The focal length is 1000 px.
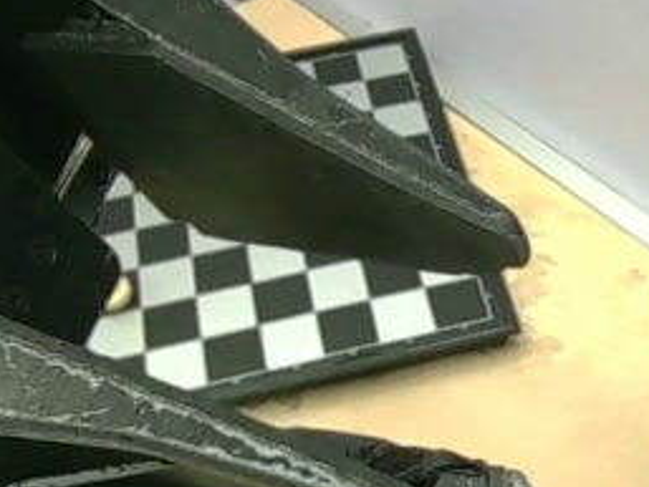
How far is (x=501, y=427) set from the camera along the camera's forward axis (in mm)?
583

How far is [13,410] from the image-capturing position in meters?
0.125

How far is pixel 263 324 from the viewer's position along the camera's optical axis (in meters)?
0.641

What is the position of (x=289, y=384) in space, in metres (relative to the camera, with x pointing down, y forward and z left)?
(0.086, 0.610, 0.021)

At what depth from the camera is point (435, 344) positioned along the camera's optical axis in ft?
1.995

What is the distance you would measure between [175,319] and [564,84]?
1.032ft

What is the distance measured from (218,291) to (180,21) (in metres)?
0.523

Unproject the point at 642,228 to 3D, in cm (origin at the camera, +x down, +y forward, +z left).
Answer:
(-1.2, 66.7, -21.8)

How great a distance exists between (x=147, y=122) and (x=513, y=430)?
1.502 ft

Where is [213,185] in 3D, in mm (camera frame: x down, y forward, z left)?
(-9, 173, 18)

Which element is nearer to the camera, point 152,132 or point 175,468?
point 175,468

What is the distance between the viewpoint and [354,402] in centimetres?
61.3

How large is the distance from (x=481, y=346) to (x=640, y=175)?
18.0 centimetres

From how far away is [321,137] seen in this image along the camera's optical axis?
14.9cm

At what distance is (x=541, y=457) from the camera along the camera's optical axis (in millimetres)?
564

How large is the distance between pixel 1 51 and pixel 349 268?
19.55 inches

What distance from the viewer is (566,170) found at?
717mm

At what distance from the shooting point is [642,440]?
558 mm

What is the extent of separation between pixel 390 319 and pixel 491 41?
0.253 metres
